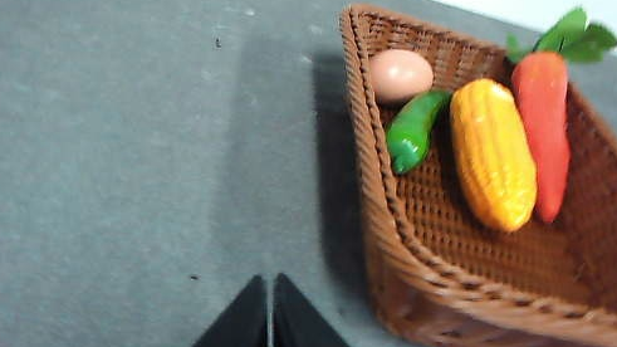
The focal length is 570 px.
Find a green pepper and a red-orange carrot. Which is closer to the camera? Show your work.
Green pepper: at (411, 131), depth ~ 36.0 cm
Red-orange carrot: at (543, 133), depth ~ 40.2 cm
Depths: 36.0 < 40.2
Closer to the camera: green pepper
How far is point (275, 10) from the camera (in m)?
0.565
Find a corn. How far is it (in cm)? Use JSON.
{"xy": [493, 152], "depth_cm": 34.7}
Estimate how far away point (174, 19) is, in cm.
48.2
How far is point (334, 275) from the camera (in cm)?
30.2
